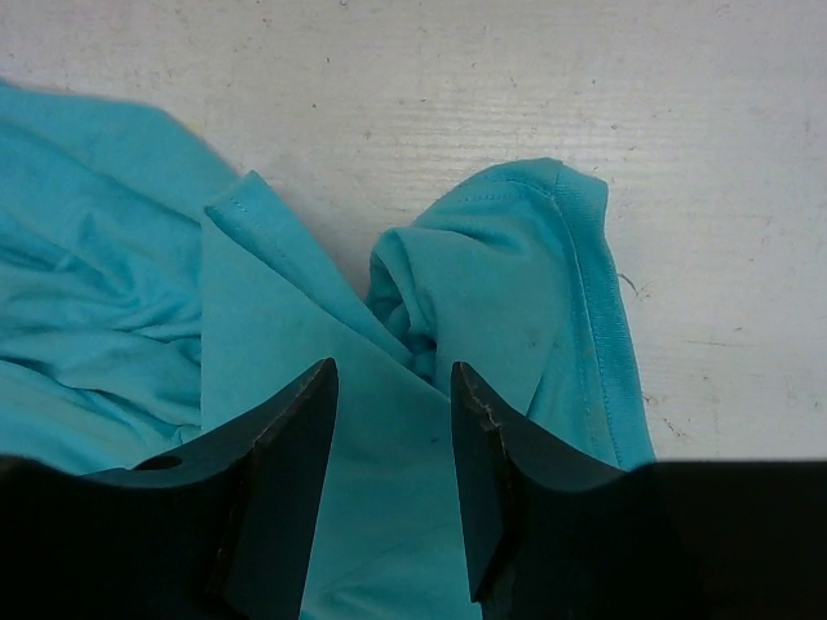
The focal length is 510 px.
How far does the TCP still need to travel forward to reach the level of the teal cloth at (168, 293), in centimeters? Roughly 5.6 centimeters ahead of the tips.
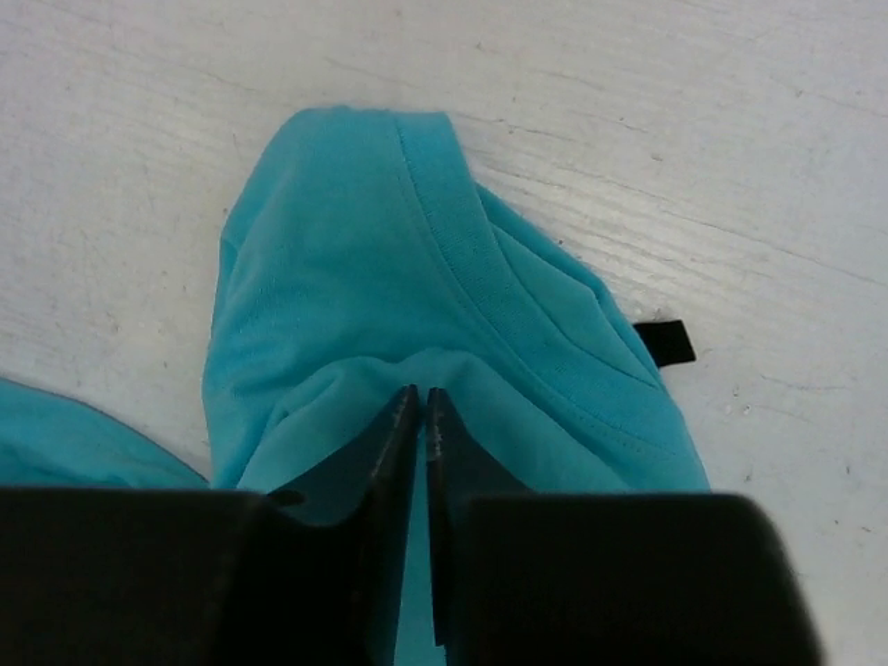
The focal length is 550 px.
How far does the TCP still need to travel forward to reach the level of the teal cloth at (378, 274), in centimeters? Roughly 3.5 centimeters ahead of the tips.
